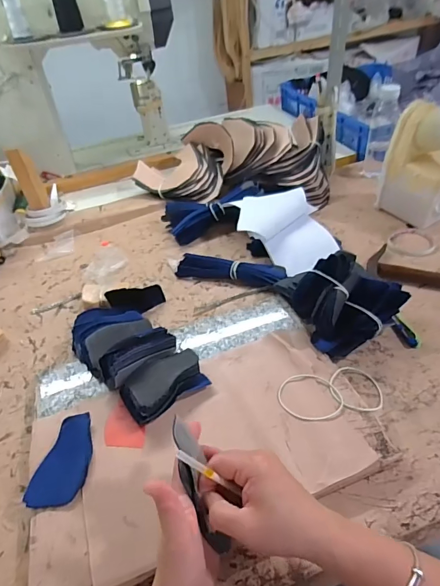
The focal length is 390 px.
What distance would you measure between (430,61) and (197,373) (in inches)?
50.67

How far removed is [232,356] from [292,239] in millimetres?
287

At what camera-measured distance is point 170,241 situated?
81.9cm

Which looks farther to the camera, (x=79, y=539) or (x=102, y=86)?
(x=102, y=86)

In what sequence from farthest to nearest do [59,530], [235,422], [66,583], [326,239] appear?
[326,239] > [235,422] > [59,530] > [66,583]

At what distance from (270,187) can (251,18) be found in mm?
1515

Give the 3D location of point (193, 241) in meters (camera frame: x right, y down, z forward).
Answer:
(-0.054, -0.108, 0.811)

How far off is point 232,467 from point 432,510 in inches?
9.10

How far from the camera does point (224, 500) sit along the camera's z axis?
1.096 ft

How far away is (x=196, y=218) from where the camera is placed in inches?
31.78

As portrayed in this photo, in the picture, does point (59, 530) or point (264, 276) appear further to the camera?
point (264, 276)

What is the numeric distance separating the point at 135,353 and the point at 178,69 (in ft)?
7.217

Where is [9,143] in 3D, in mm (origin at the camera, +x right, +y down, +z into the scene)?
(-516, -368, 954)

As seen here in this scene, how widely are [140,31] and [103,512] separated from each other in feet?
3.299

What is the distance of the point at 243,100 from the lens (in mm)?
2166

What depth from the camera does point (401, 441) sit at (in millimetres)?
459

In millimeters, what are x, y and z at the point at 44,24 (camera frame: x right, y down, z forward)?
(-387, -593, 858)

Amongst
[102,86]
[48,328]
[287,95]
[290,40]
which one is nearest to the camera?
[48,328]

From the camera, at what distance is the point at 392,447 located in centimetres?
43.7

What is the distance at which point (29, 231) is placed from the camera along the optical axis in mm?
856

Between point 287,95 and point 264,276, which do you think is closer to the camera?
point 264,276

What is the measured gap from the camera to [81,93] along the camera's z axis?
118.7cm

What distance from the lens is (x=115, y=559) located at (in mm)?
379
